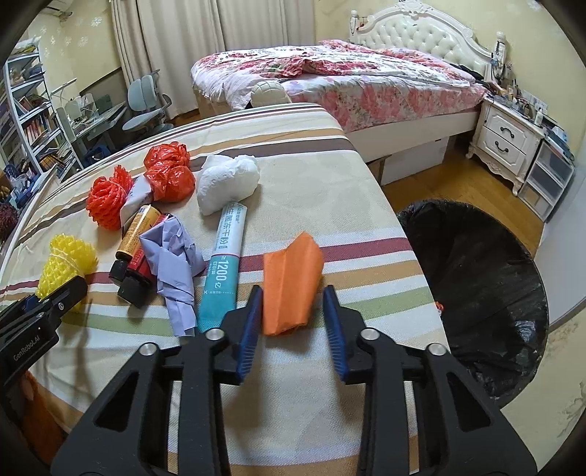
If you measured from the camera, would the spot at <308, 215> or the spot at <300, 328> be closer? spot at <300, 328>
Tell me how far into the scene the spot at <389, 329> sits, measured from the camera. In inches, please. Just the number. 4.4
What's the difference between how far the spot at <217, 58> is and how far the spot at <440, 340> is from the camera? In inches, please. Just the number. 48.3
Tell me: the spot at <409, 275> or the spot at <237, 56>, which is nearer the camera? spot at <409, 275>
